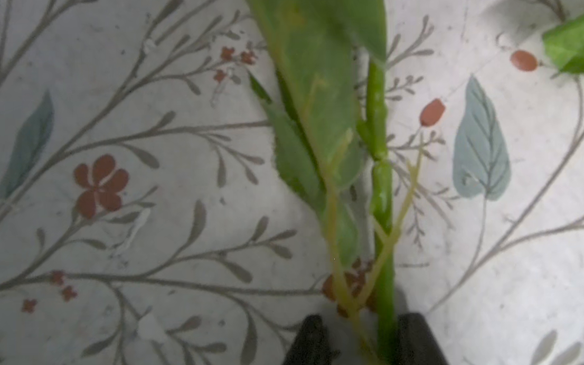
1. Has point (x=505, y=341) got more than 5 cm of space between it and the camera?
yes
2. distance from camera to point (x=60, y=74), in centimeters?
11 cm
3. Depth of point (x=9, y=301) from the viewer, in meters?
0.11 m
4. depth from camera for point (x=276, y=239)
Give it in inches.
4 in
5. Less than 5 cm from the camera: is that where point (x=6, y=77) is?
no
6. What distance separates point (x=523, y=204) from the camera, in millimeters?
91 mm
